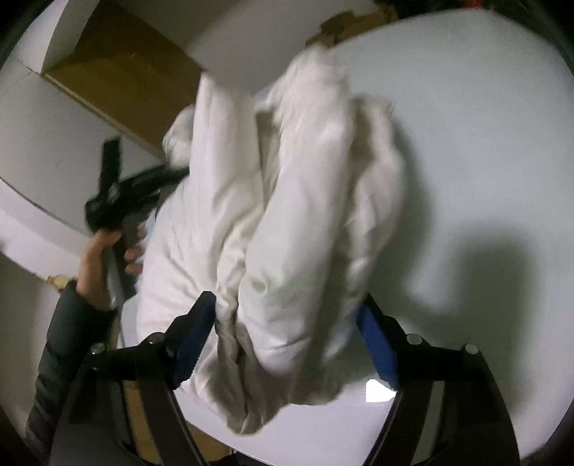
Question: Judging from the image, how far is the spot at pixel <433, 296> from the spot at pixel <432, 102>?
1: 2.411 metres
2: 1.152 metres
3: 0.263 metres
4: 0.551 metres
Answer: 3: 0.263 metres

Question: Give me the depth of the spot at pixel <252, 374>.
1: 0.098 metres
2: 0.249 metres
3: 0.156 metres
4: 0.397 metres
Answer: 1: 0.098 metres

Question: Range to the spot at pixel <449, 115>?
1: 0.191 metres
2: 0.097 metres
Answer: 1: 0.191 metres

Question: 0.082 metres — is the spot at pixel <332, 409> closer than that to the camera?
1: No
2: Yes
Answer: 1: No

